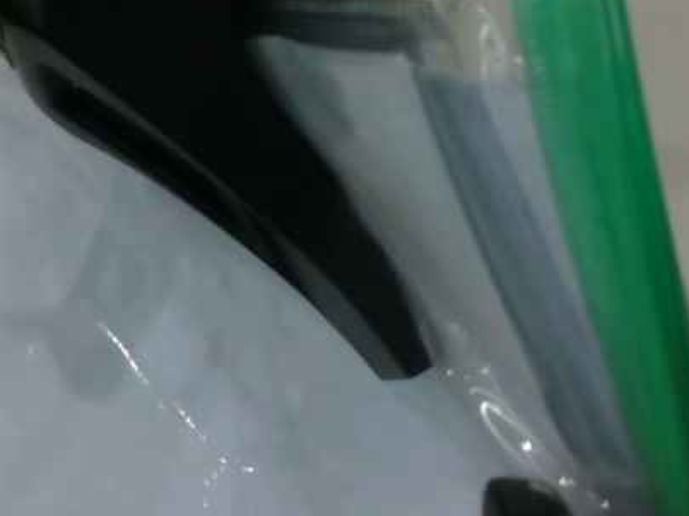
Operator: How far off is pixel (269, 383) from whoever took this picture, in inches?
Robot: That's 10.6 in.
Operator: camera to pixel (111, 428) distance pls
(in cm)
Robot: That's 27.6 cm.
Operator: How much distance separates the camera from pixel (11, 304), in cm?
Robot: I'd estimate 30.0 cm.
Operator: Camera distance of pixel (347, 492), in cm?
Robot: The camera is 25.5 cm from pixel (347, 492).
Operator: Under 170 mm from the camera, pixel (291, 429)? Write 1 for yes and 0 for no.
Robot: 0
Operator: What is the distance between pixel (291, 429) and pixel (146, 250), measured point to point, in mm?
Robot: approx 70 mm
